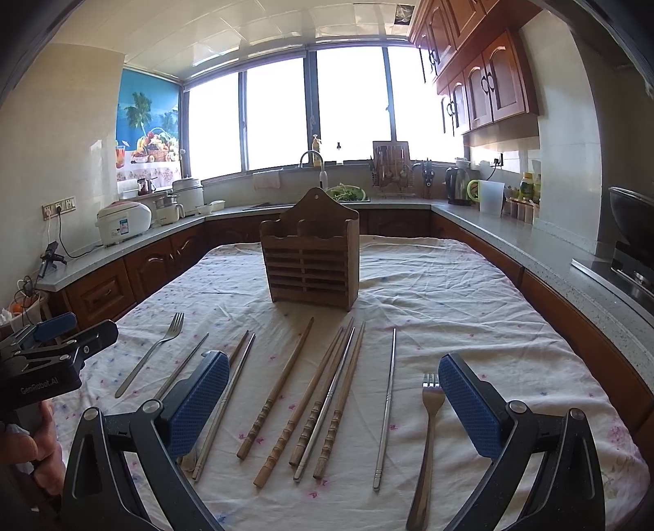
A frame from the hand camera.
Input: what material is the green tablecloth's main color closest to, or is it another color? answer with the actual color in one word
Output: white
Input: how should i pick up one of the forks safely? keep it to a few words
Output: grip the handle, not the tines
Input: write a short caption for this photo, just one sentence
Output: a gripper reaches over a cloth-covered table with utensils laid out in a bright kitchen.
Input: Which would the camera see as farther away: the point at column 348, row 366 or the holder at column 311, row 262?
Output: The holder at column 311, row 262
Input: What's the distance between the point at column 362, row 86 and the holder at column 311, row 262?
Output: 82.7 inches
